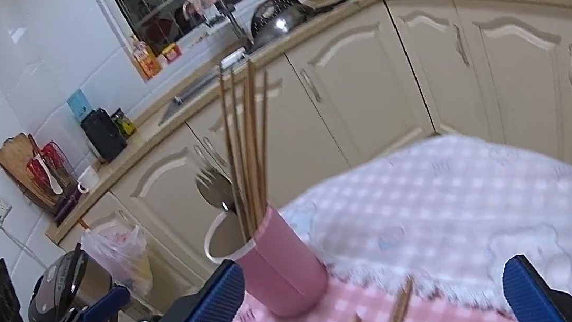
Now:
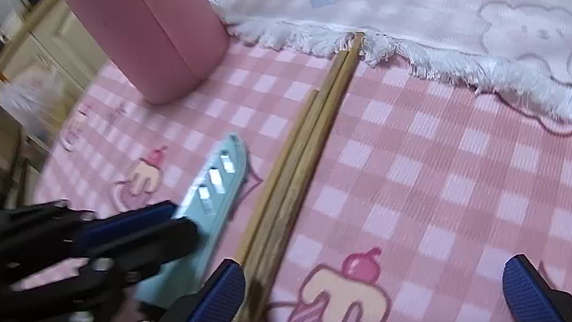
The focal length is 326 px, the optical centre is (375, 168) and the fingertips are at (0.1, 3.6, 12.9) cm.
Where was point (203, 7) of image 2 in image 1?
[308, 258]
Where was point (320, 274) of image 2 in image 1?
out of view
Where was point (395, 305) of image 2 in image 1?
out of view
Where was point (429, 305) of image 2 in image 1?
out of view
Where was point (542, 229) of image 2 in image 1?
out of view
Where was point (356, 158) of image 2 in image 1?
out of view
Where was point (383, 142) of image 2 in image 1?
out of view
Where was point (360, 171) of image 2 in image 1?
out of view
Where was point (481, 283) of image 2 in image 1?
out of view
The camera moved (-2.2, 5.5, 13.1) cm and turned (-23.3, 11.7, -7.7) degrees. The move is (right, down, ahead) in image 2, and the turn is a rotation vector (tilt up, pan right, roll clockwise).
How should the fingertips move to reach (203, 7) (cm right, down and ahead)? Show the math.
Same point in image 1: (308, 258)
Lens distortion: too large to triangulate
Estimated depth ≈ 17.1 cm
Right of the camera ≈ -11.2 cm
Down from the camera ≈ -10.5 cm
From the fingertips = (right, down, depth) − fingertips = (-11.2, -10.5, 17.1) − (0.1, 3.6, 12.9) = (-11.3, -14.1, 4.2) cm
Between the fingers? no
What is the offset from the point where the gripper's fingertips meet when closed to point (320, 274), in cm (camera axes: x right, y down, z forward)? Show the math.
Same point in image 1: out of view, so can't triangulate
Estimated depth ≈ 12.4 cm
Right of the camera ≈ -2.2 cm
Down from the camera ≈ 4.2 cm
From the fingertips = (right, down, depth) − fingertips = (-2.2, 4.2, 12.4) − (0.1, 3.6, 12.9) = (-2.3, 0.6, -0.5) cm
Between the fingers? maybe
